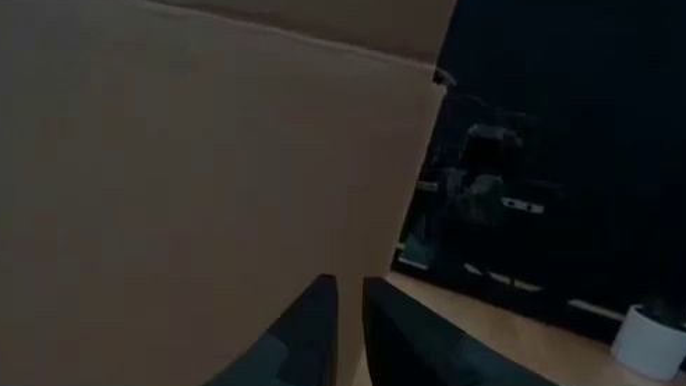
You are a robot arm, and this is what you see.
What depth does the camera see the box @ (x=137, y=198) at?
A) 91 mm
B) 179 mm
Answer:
B) 179 mm
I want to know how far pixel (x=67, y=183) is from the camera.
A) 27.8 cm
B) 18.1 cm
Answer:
B) 18.1 cm
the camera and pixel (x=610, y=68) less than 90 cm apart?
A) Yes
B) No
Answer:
A) Yes
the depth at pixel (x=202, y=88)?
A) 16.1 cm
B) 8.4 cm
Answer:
A) 16.1 cm
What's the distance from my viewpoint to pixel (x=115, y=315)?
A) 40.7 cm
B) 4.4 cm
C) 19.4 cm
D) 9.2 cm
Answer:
C) 19.4 cm
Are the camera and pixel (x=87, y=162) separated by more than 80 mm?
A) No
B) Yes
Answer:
B) Yes
